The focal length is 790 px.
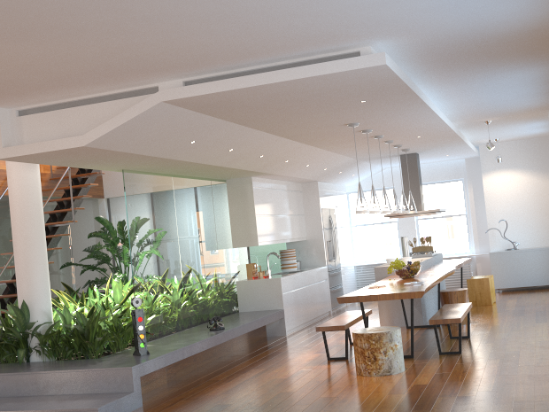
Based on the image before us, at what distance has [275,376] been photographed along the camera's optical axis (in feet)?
25.6

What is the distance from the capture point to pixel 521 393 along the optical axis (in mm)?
5946

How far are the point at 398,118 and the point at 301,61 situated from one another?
9.05 feet

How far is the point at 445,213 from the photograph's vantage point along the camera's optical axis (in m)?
15.4

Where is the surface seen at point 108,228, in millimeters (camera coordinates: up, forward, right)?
(-316, 11201, -2366)

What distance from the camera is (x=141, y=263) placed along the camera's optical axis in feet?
28.3

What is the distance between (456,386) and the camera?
253 inches

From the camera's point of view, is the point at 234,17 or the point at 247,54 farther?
the point at 247,54

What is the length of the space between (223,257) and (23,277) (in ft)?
11.3

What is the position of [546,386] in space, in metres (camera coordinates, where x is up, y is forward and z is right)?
(-1.41, 6.10, 2.12)

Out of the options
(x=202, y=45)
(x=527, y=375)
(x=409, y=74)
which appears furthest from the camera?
(x=409, y=74)

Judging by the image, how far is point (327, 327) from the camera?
27.1ft

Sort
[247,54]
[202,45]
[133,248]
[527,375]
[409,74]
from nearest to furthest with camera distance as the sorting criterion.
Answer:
1. [202,45]
2. [247,54]
3. [527,375]
4. [409,74]
5. [133,248]

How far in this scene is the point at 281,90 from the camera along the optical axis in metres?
6.27

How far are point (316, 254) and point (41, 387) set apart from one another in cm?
692

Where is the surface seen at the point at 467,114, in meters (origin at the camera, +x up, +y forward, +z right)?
(1.18, 10.16, 2.49)

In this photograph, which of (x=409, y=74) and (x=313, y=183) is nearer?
(x=409, y=74)

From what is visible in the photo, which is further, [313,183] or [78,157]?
[313,183]

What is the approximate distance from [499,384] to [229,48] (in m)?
3.44

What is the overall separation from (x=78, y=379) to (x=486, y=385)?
354 cm

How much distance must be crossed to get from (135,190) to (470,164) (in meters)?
8.31

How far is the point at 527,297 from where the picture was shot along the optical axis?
12785 mm

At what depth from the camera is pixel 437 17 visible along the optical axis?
5201 millimetres
